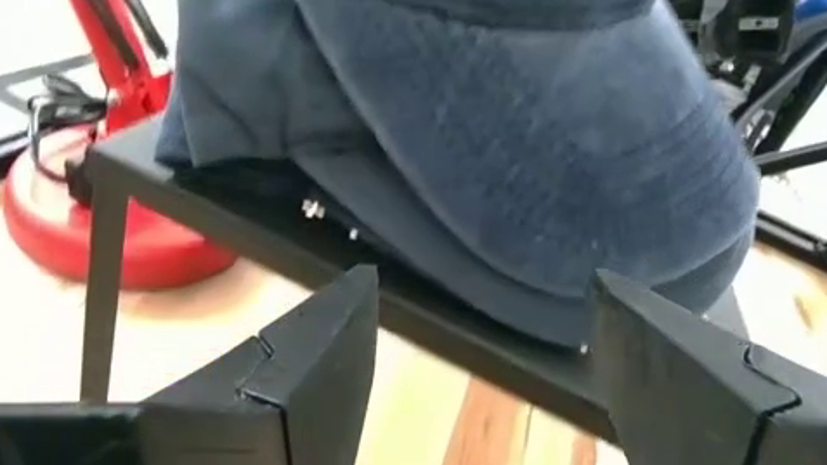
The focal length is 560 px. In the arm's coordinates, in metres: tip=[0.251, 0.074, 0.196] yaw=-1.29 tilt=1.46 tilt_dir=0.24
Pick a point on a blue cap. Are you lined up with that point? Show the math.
Blue cap: at (479, 94)
Where the gripper would land if lowered straight down: below the image
Gap right in the image ~ -0.007 m
Gap up in the image ~ 0.055 m
Image right, in the arm's axes = (cos(yaw), sin(yaw)) = (cos(-1.29), sin(-1.29)) = (0.277, -0.961)
Image up, in the arm's axes = (-sin(yaw), cos(yaw)) = (0.961, 0.277)
Move = gap right * image right + gap up * image up = -0.007 * (0.277, -0.961) + 0.055 * (0.961, 0.277) = (0.051, 0.022) m
New position = tip + move = (0.251, 0.074) + (0.051, 0.022) = (0.302, 0.096) m
Length of the move = sqrt(0.051**2 + 0.022**2) = 0.056 m
Lined up (within 0.02 m)? 0.056 >= 0.02, so no
